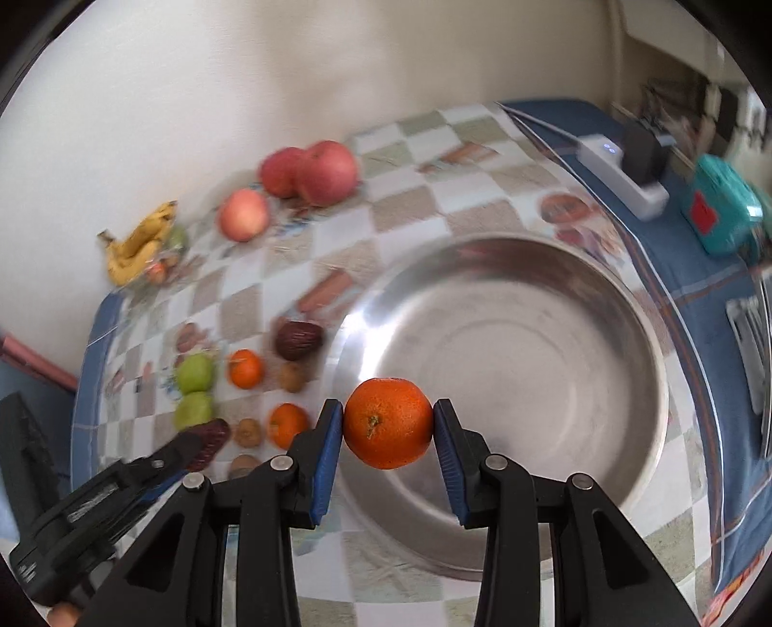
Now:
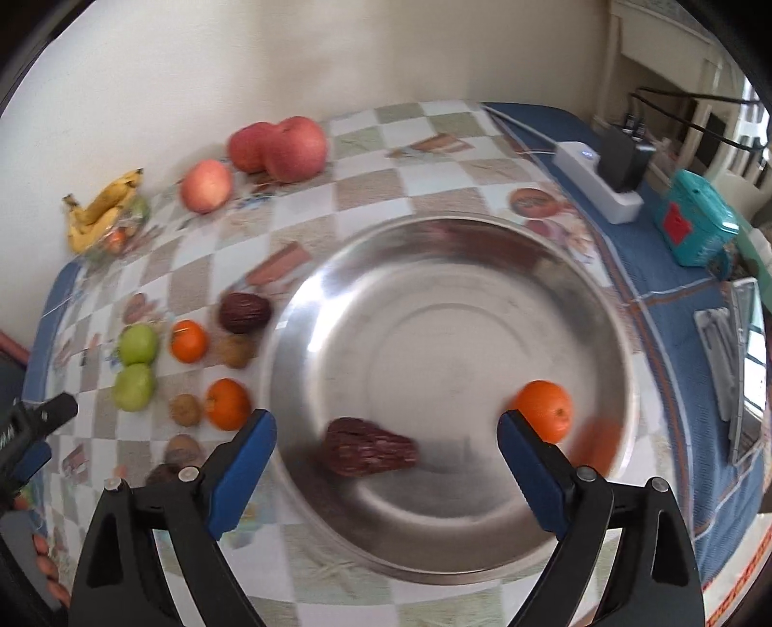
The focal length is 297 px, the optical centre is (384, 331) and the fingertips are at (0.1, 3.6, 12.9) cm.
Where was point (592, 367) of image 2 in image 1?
[626, 372]
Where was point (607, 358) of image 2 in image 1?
[639, 361]
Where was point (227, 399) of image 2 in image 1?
[289, 422]
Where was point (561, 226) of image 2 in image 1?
[591, 231]
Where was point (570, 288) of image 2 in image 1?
[601, 295]
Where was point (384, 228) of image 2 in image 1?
[424, 253]
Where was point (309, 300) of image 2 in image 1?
[359, 328]
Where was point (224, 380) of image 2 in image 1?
[285, 405]
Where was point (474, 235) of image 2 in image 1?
[508, 251]
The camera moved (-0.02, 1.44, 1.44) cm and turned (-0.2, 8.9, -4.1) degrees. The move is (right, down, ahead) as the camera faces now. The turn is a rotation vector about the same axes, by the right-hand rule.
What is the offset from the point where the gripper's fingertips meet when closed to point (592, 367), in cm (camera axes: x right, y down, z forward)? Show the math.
In image 1: (626, 372)
Lens distortion: too large to triangulate
Depth ≈ 15.5 cm
Right of the camera ≈ 13.3 cm
Down from the camera ≈ 2.3 cm
From the fingertips = (right, down, depth) - fingertips = (13.3, 2.3, 15.5) - (0.1, 3.6, 12.9) = (13.2, -1.3, 2.6) cm
Between the fingers? no
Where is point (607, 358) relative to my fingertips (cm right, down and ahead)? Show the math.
In image 1: (639, 361)
Lens distortion: too large to triangulate
Depth ≈ 14.5 cm
Right of the camera ≈ 13.8 cm
Down from the camera ≈ 1.6 cm
From the fingertips = (right, down, depth) - fingertips = (13.8, 1.6, 14.5) - (0.1, 3.6, 12.9) = (13.7, -2.0, 1.6) cm
Between the fingers? no
